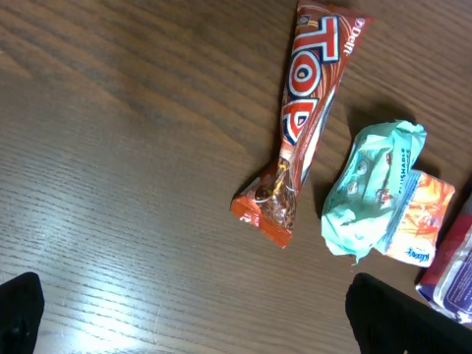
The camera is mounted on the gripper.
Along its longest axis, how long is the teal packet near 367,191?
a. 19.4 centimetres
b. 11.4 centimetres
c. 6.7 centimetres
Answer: b
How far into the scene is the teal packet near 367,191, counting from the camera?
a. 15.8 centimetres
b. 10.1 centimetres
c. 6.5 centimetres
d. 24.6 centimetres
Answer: d
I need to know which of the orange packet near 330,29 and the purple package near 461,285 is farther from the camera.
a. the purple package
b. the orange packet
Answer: a
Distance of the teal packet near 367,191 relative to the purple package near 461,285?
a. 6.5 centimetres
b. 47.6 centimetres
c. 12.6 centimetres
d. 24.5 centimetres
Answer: c
